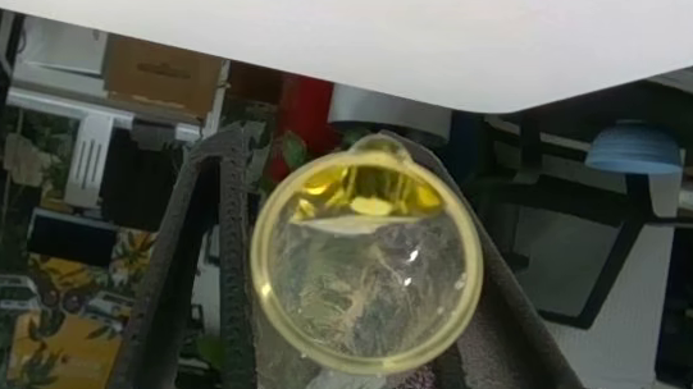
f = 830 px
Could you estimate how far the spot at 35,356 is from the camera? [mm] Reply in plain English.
The camera is separated from the spot at 35,356 by 3470 millimeters.
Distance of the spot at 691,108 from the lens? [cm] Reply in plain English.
The spot at 691,108 lies at roughly 196 centimeters from the camera.
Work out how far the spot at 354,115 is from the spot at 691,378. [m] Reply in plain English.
A string stretched from the spot at 354,115 to the spot at 691,378 would measure 1.66 meters.
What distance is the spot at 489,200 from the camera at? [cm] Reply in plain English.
In camera coordinates, the spot at 489,200 has a depth of 221 centimeters.
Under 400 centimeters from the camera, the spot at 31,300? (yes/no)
yes
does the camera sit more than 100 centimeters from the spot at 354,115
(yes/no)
yes
